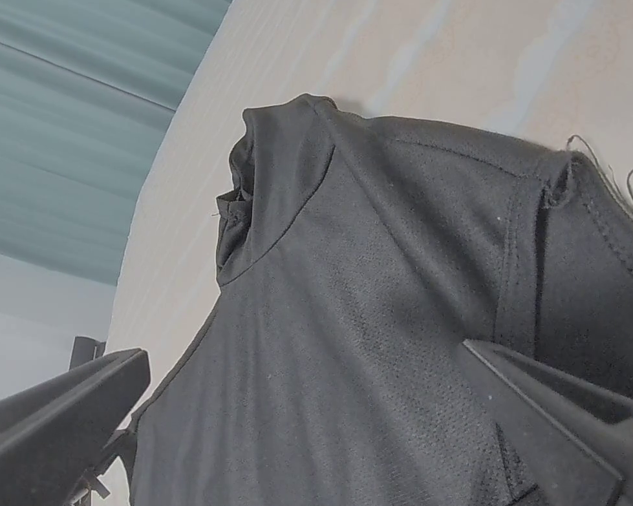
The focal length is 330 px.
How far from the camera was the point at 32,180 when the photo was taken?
1507 millimetres

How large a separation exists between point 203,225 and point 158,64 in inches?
49.68

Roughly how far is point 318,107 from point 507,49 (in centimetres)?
10.5

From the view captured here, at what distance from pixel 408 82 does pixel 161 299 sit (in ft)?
1.548

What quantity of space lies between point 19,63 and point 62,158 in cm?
55.6

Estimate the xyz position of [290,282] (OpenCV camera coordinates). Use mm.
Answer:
(-15, 18, 203)

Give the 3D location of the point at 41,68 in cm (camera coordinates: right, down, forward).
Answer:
(-125.1, -77.7, 107.1)

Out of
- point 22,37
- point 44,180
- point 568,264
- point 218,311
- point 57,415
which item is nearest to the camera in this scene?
point 57,415

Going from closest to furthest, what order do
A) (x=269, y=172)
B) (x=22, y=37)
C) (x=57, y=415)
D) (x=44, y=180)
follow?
1. (x=57, y=415)
2. (x=269, y=172)
3. (x=22, y=37)
4. (x=44, y=180)

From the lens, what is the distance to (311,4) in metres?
0.292

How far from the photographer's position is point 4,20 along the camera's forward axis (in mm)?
846

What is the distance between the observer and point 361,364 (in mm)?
145

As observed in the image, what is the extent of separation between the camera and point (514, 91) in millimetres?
111

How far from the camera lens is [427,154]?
135mm

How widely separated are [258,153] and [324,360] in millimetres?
176

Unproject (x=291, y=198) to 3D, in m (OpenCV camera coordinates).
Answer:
(-0.016, -0.036, 0.219)

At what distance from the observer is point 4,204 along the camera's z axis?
5.108 feet

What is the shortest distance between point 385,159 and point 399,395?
10.0cm

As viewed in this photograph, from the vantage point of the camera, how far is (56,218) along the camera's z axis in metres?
1.759

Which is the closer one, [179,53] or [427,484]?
[427,484]

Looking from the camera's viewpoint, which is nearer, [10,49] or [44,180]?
[10,49]

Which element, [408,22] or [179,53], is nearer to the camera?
[408,22]

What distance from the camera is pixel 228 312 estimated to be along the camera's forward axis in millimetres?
264
